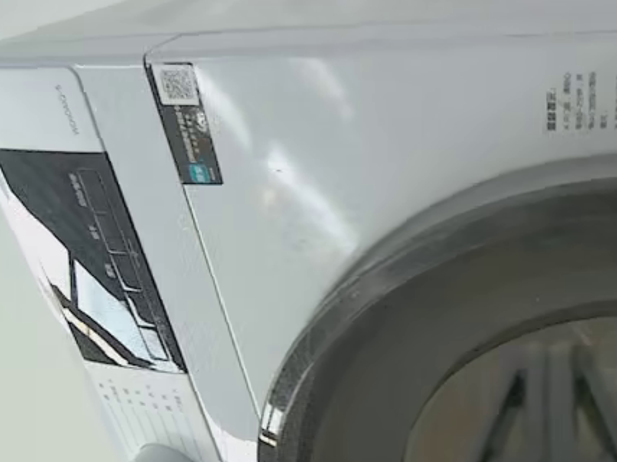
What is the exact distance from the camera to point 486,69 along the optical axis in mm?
364

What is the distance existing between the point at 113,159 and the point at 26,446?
1297mm

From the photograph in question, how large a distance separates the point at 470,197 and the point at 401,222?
0.053 metres

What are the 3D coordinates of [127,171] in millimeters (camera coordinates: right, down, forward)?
(-97, -31, 459)

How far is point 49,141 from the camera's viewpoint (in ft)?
1.545

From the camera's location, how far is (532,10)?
40.8cm

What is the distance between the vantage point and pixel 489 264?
355 millimetres

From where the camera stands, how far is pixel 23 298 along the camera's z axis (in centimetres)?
140.0

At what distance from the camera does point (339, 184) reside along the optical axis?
1.364 ft

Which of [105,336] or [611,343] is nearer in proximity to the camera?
[611,343]

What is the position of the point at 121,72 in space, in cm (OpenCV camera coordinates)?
(-9.1, -8.0, 43.1)

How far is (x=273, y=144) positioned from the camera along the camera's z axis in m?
0.418

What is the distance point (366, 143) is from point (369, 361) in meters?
0.123

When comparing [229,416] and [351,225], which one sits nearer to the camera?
[351,225]

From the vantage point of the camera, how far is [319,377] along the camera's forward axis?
42.0 cm

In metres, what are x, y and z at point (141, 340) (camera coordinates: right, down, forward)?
(-0.106, 0.074, 0.522)

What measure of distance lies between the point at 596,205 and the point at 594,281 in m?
0.052

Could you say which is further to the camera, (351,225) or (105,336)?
(105,336)

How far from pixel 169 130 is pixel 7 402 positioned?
4.143ft

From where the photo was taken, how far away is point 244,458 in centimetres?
54.8

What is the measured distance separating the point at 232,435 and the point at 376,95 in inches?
10.97
